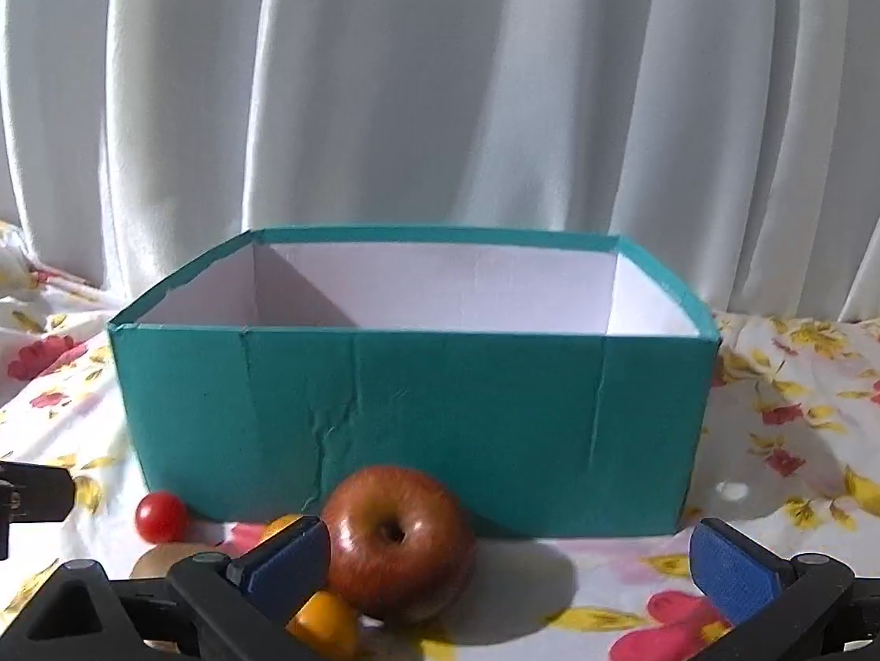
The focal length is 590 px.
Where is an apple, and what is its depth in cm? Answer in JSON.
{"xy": [404, 543], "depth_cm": 21.4}
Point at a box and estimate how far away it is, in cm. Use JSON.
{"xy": [539, 373], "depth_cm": 24.2}
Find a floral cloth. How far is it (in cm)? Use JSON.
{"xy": [850, 443], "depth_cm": 37.5}
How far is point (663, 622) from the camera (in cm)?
23.8
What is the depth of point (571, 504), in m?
0.275
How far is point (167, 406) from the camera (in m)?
0.243
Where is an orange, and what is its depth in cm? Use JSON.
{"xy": [330, 625], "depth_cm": 19.7}
